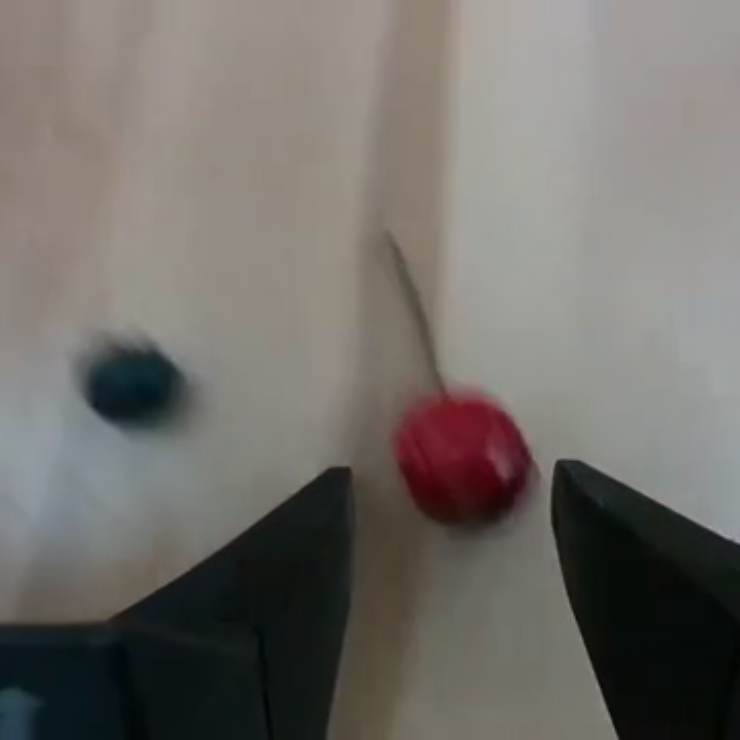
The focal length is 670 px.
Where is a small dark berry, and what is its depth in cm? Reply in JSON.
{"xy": [128, 381], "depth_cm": 10.4}
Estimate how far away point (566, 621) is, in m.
0.117
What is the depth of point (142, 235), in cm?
11.8
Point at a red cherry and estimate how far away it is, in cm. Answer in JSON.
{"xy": [459, 453], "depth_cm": 10.6}
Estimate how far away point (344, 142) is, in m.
0.128
